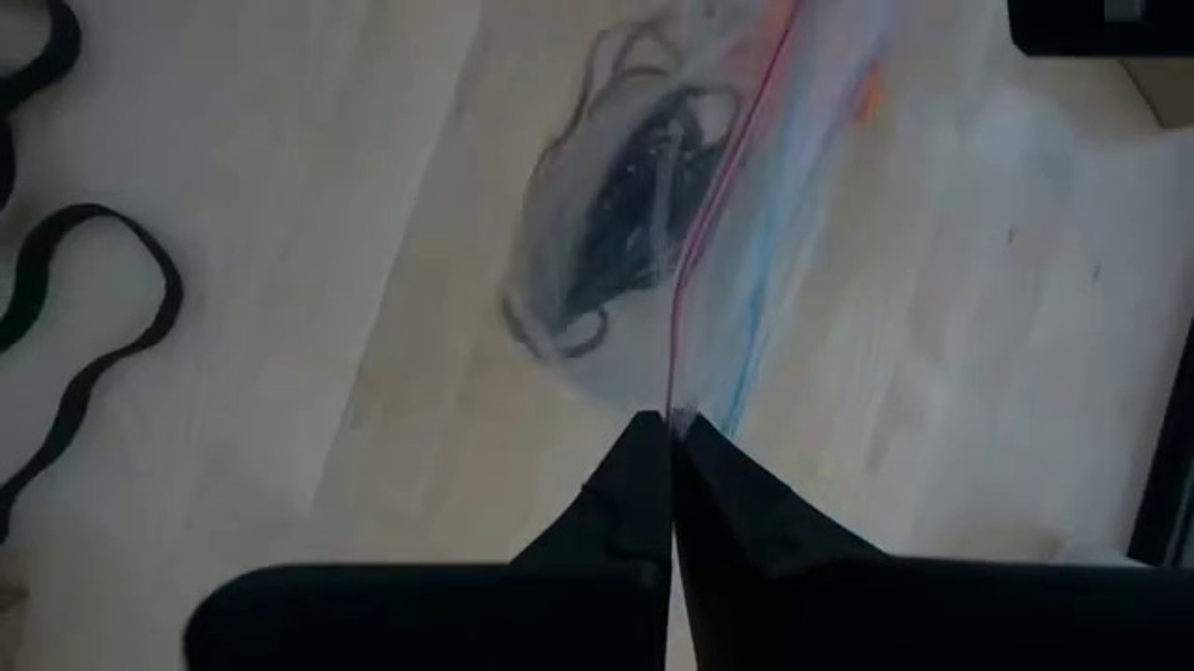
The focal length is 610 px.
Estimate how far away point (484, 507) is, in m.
0.268
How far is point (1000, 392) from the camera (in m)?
0.344
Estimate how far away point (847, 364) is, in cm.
31.6
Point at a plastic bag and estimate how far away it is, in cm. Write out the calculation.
Pixel: (665, 232)
Edges: (564, 132), (807, 222)
Apparent size = √((807 − 564)² + (222 − 132)²) = 259 px
Real size ≈ 12.9 cm
Distance from the camera = focal length × real size ÷ apparent size = 610 × 12.9 ÷ 259 = 30.4 cm
